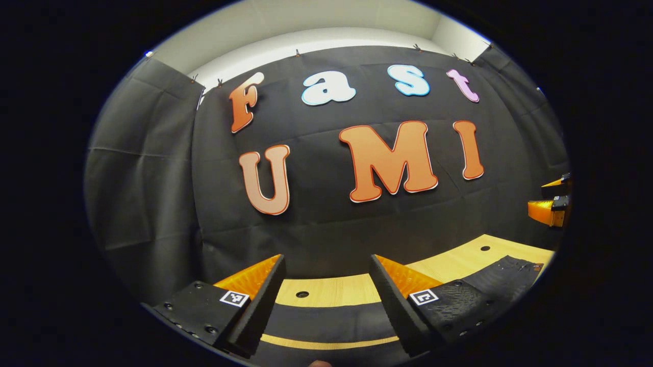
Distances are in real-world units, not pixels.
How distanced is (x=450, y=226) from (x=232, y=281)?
2.551 feet

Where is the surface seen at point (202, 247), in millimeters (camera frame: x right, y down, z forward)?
(-605, 335, 570)

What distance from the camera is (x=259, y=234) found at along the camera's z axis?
0.656m

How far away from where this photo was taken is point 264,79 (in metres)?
0.689

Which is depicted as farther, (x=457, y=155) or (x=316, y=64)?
(x=316, y=64)

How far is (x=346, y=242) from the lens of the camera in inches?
24.32

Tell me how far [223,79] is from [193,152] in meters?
0.671

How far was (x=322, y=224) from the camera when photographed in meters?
0.625

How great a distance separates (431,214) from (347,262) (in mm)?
423

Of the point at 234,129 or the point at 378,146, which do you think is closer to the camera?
the point at 378,146

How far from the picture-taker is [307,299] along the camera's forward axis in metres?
0.473

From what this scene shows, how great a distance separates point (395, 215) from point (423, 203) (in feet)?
0.443

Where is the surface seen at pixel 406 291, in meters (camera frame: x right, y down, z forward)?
(0.049, 0.073, 0.072)

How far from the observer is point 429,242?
1.926 ft

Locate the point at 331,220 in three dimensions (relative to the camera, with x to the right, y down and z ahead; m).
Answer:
(0.019, 0.148, 0.617)

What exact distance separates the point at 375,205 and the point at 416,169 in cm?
22.5

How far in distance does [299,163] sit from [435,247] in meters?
0.739

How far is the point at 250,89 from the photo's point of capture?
684mm

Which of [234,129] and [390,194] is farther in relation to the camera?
[234,129]

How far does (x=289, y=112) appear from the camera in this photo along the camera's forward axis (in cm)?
65.9

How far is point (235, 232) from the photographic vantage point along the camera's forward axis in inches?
25.36
